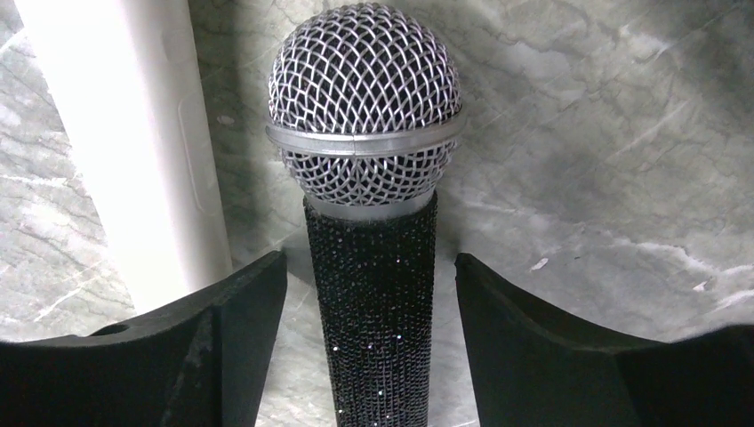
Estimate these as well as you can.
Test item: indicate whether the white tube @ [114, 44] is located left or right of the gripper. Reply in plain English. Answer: I'm going with left.
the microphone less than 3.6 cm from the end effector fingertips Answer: No.
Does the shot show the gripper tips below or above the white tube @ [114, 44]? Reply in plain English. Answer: In the shot, the gripper tips are below the white tube @ [114, 44].
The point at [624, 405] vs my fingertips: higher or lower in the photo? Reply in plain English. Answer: The point at [624, 405] is lower in the photo.
